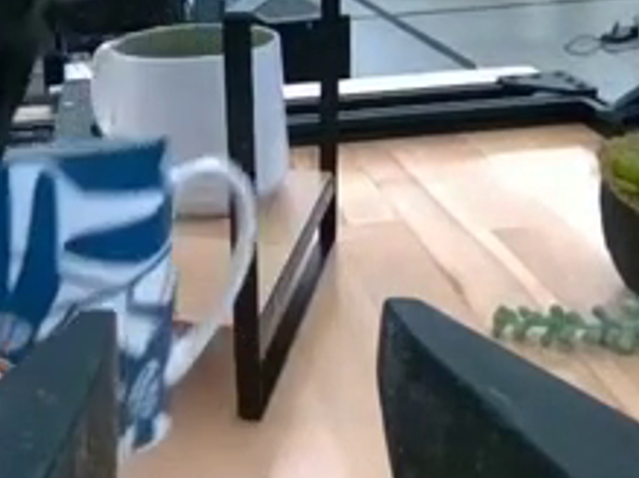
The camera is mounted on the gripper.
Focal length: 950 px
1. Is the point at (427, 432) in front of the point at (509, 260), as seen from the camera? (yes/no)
Yes.
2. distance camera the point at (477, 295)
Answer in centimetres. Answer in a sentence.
The point at (477, 295) appears at a camera distance of 51.8 centimeters.
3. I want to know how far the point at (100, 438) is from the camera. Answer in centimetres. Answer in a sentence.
Along the camera's viewing axis, the point at (100, 438) is 9.1 centimeters out.
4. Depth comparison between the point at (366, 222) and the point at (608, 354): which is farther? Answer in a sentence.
Looking at the point at (366, 222) and the point at (608, 354), the one further back is the point at (366, 222).
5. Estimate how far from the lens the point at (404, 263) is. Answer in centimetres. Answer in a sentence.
The estimated depth of the point at (404, 263) from the camera is 55.4 centimeters.
